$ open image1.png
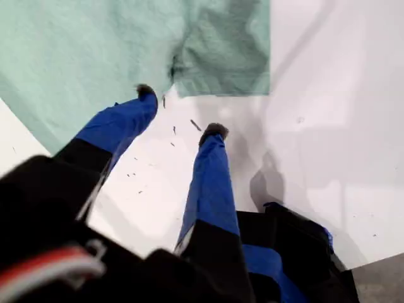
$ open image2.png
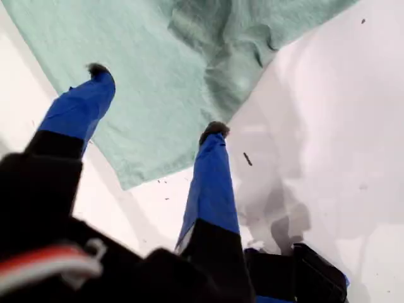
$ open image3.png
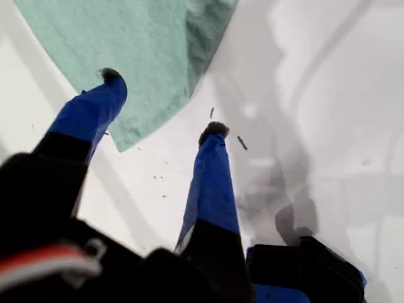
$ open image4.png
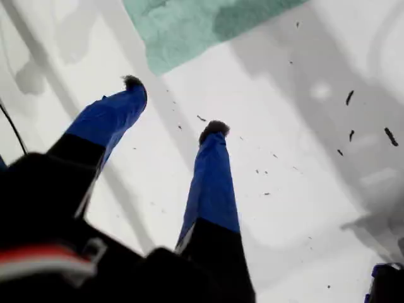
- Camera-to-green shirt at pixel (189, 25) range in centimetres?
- 25.8 centimeters.
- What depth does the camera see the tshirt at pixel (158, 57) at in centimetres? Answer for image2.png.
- 27.3 centimeters.
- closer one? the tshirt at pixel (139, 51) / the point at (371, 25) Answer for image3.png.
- The point at (371, 25).
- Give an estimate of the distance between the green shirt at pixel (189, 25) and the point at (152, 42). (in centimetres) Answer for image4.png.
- 4.4 centimeters.
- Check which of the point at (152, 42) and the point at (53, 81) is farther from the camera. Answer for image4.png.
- The point at (53, 81).
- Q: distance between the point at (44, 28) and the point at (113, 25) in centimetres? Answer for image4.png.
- 10.4 centimeters.
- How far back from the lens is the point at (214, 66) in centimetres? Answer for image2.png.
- 25.9 centimeters.
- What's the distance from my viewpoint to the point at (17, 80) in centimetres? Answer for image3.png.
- 35.2 centimeters.
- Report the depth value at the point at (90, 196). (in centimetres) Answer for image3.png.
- 39.5 centimeters.
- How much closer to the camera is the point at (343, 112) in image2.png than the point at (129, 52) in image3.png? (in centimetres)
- 4.1 centimeters.
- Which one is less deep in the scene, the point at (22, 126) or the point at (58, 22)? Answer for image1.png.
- The point at (58, 22).
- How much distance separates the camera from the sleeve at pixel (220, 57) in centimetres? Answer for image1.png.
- 28.1 centimeters.
